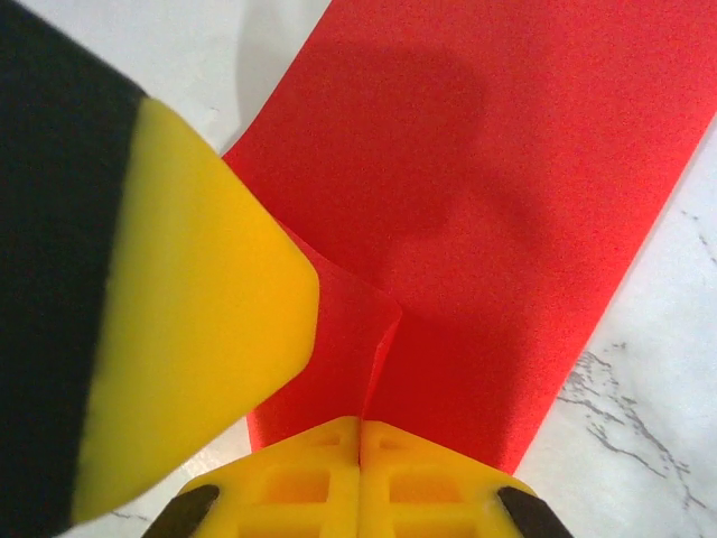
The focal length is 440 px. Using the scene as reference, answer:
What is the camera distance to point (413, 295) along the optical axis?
0.325ft

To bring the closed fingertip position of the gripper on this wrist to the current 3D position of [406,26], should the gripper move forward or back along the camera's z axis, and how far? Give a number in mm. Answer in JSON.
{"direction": "forward", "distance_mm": 20}

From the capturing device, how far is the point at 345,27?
4.65 inches

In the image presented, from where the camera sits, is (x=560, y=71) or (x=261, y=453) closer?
(x=261, y=453)

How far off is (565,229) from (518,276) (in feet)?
0.05

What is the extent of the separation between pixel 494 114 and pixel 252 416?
0.294 feet

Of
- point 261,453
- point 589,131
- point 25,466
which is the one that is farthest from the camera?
point 589,131

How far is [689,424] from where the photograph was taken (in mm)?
83

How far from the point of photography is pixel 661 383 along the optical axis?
3.34 inches

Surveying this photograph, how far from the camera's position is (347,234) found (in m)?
0.11

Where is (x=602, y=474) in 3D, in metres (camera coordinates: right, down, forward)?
(0.047, 0.039, 0.084)

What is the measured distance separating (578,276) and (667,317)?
18 millimetres

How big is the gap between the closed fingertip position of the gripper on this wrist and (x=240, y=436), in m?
0.03

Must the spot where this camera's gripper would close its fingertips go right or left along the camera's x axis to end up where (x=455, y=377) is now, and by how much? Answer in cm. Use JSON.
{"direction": "right", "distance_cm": 2.0}

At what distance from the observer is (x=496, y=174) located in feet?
0.32

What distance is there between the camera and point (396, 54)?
0.11 meters

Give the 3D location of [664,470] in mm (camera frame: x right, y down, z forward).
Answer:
(58, 37, 82)

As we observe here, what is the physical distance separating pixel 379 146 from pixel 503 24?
0.04 m

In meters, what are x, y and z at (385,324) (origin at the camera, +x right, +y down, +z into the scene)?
(0.006, 0.012, 0.099)

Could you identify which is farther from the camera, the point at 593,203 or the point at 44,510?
the point at 593,203

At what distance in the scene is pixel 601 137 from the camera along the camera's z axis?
0.10 meters

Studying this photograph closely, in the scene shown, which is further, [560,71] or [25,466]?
[560,71]

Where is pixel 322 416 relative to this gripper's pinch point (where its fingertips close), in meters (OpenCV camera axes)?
(-0.009, -0.004, 0.006)

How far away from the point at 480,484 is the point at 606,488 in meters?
0.04

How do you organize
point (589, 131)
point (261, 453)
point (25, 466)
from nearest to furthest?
point (25, 466) < point (261, 453) < point (589, 131)

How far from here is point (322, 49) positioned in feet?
0.39

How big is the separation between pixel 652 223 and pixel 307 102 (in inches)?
3.40
